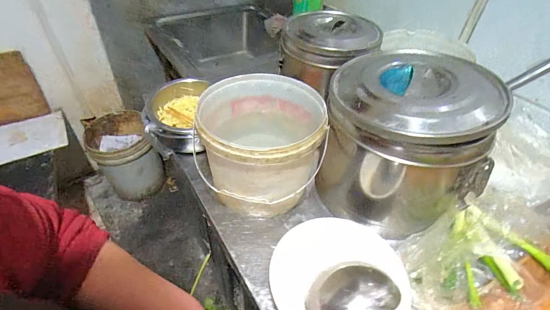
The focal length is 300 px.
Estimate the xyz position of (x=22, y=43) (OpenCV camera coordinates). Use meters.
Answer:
(-1.023, -0.450, 1.225)

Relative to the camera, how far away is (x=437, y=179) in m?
0.528

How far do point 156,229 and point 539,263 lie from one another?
1417 millimetres

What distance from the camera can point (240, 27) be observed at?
4.495ft

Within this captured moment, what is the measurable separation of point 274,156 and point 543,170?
58.3 centimetres

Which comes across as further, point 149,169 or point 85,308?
point 149,169

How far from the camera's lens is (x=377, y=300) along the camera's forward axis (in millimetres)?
398

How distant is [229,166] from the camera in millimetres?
483

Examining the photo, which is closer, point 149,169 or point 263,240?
point 263,240

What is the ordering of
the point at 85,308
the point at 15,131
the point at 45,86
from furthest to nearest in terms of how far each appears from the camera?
the point at 45,86 > the point at 15,131 > the point at 85,308

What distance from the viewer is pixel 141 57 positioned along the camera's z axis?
130.3 centimetres

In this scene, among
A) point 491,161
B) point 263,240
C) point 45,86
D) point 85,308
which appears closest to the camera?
point 85,308

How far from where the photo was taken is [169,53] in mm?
1227

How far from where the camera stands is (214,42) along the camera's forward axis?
4.712 feet

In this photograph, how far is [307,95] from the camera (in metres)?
0.580

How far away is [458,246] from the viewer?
0.499m

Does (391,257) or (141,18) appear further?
(141,18)

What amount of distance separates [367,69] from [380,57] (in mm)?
58

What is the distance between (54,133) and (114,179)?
1.071ft

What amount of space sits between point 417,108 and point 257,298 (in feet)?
1.235

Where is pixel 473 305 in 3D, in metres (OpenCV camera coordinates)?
(0.290, 0.221, 0.443)

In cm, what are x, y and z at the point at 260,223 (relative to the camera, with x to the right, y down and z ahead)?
(-2.8, 13.1, 57.6)

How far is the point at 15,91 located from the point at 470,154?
4.804 ft
